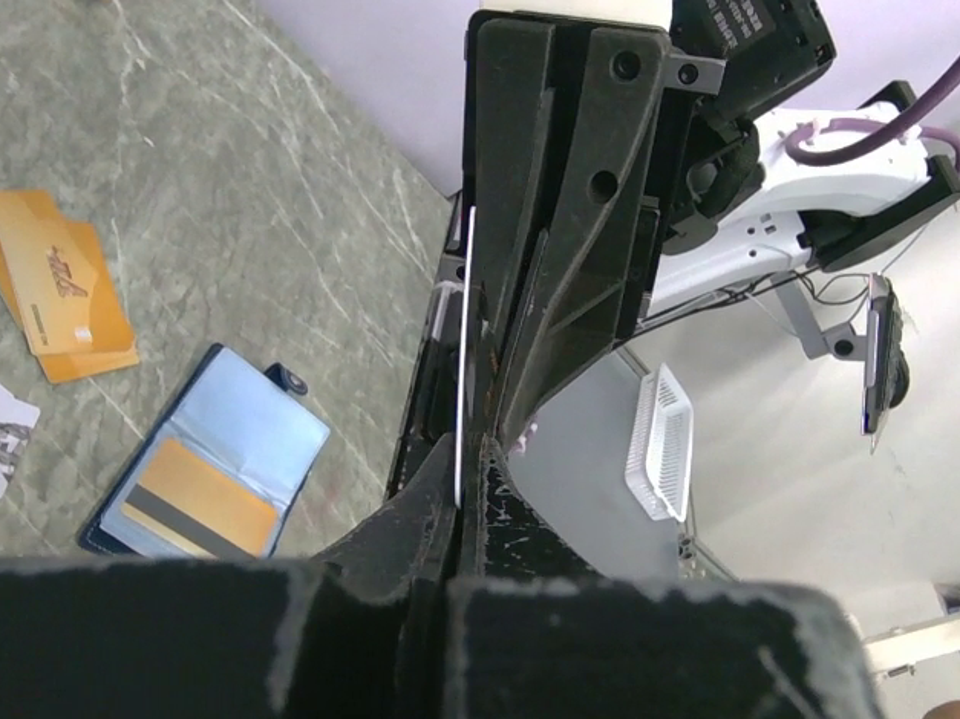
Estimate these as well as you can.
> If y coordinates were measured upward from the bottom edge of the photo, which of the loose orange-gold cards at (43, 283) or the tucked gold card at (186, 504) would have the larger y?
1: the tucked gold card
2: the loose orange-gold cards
2: the loose orange-gold cards
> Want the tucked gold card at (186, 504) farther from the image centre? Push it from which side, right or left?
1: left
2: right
2: right
